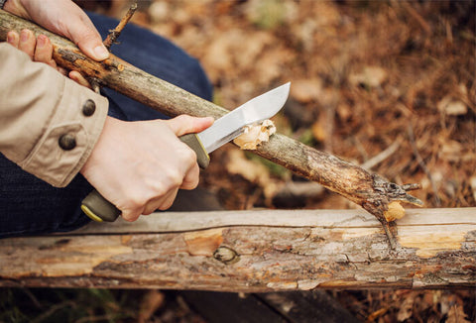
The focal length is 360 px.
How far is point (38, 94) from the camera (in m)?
0.265
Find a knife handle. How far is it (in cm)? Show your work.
Location: (111, 210)
Edge pixels: (85, 214), (202, 146)
Apparent size = sqrt((202 - 85)**2 + (214 - 146)**2) = 135 px
Real size ~ 11.0 cm
Depth = focal length * real size / apparent size = 360 * 11.0 / 135 = 29.3 cm
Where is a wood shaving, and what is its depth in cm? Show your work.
Location: (255, 135)
Edge pixels: (237, 145), (274, 124)
Apparent size = sqrt((274 - 237)**2 + (145 - 124)**2) = 43 px
Real size ~ 4.0 cm
Depth = focal length * real size / apparent size = 360 * 4.0 / 43 = 33.5 cm
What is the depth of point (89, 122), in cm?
28.1
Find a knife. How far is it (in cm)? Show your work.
Location: (204, 142)
Edge pixels: (87, 215), (290, 84)
Apparent size = sqrt((290 - 87)**2 + (215 - 84)**2) = 242 px
Real size ~ 22.0 cm
Depth = focal length * real size / apparent size = 360 * 22.0 / 242 = 32.7 cm
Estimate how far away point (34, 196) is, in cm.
32.9
